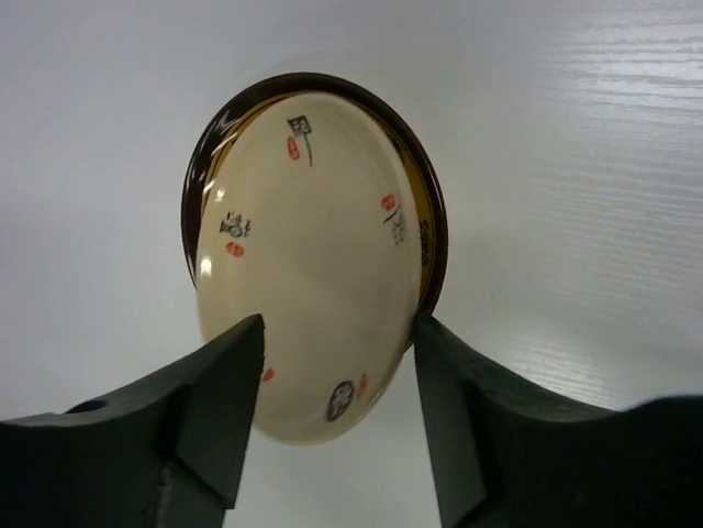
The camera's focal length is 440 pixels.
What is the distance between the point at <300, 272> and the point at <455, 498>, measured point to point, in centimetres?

~9.6 cm

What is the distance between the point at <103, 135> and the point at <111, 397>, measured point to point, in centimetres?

~25.2 cm

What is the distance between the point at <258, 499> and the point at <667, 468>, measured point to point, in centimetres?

~29.5 cm

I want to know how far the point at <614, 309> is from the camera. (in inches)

~7.2 in

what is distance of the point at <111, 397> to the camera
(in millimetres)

~82 mm

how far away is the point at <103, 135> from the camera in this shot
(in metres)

~0.277 m

